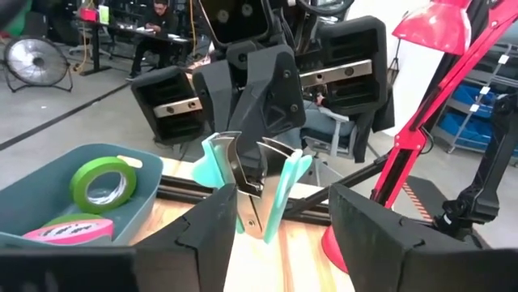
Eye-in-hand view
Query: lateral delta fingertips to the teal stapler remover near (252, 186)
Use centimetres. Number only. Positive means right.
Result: -1.4
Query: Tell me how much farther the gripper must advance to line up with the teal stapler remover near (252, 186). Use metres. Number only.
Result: 0.018
